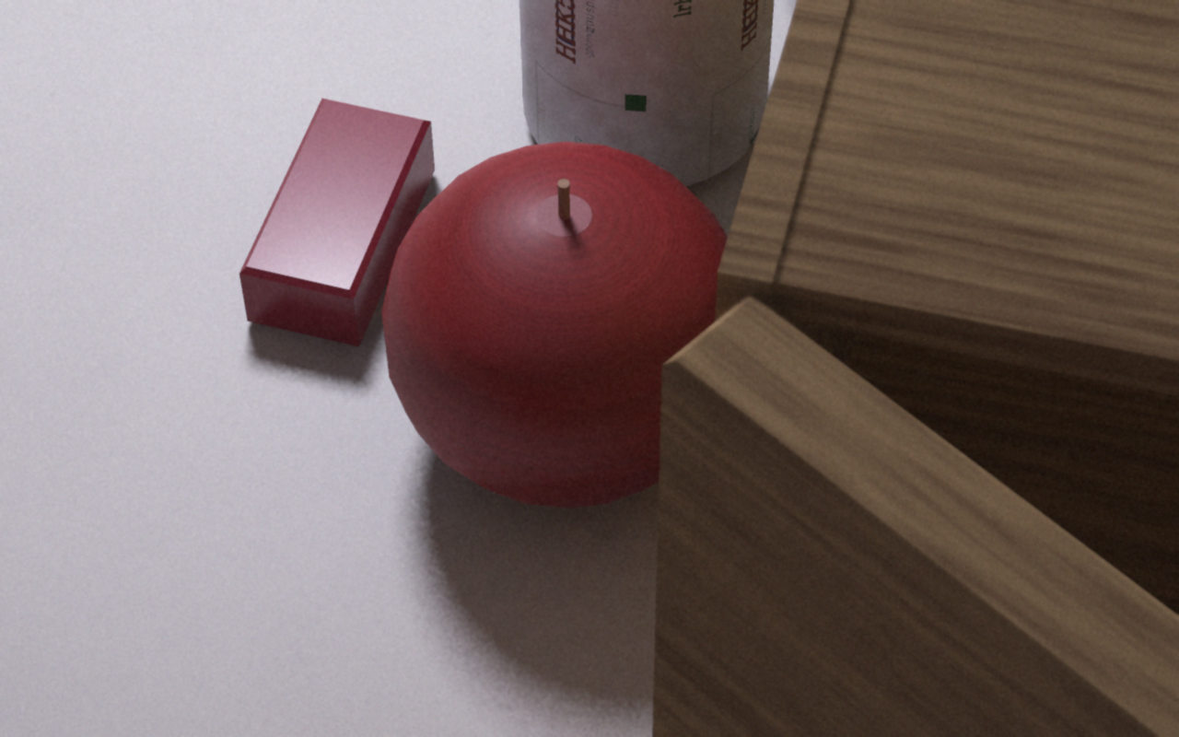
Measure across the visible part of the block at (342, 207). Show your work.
Physical size ≈ 6.0 cm
Edges: (290, 331), (384, 112)
Apparent size = √((384 - 290)² + (331 - 112)²) = 238 px
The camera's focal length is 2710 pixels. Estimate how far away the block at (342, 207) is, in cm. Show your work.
Depth = focal length · physical size / apparent size = 2710 · 6.0 / 238 = 68.3 cm
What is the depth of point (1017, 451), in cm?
45.3
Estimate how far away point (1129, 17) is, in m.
0.324
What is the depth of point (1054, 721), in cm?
27.7
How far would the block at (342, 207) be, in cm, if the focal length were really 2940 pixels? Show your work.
Depth = focal length · physical size / apparent size = 2940 · 6.0 / 238 = 74.1 cm
